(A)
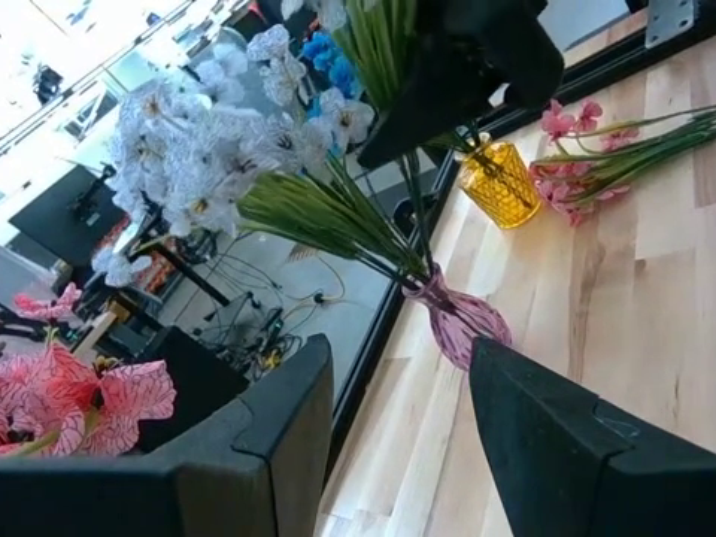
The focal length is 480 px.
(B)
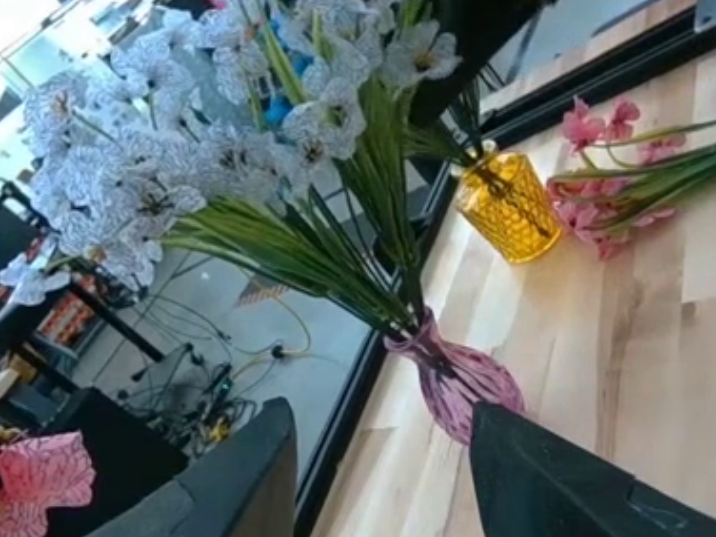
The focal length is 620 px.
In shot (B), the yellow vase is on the right.
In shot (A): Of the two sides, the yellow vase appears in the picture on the right.
